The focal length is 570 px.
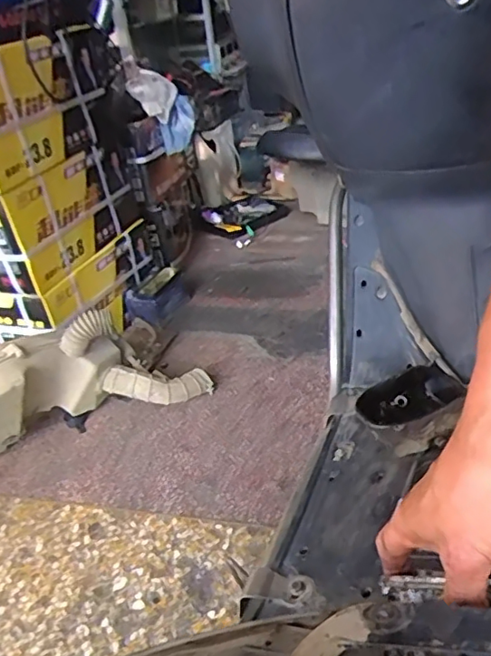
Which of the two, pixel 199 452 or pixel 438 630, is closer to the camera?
pixel 438 630

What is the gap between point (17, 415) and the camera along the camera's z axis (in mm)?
1010

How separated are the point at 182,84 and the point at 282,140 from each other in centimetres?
51.3

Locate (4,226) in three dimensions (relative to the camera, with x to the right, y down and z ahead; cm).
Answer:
(-41.6, -17.2, 105.3)

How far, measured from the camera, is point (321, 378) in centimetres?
113.3

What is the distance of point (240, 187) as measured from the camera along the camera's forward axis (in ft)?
6.668

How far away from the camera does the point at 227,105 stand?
190.4cm

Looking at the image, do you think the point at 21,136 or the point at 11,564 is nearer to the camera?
the point at 11,564

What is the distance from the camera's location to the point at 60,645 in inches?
29.45

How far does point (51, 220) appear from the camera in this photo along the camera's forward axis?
1.130 meters

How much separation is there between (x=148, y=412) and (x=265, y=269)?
582mm

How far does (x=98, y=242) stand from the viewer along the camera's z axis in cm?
124.5

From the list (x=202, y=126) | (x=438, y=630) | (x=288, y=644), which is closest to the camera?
(x=438, y=630)

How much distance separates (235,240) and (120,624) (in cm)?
115.1

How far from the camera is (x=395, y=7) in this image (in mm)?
457

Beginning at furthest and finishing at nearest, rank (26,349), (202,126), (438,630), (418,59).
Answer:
1. (202,126)
2. (26,349)
3. (418,59)
4. (438,630)

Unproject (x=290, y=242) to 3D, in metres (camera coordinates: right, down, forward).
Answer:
(0.133, -0.243, 1.658)

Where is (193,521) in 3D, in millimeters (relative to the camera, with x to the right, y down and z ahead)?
(-81, 306, 884)

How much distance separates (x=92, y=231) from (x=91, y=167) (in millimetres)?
125

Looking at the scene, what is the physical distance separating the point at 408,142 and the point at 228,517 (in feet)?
1.997

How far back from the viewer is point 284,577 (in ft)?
1.647

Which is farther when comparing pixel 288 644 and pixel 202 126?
pixel 202 126

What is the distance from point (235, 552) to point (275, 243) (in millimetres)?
1030
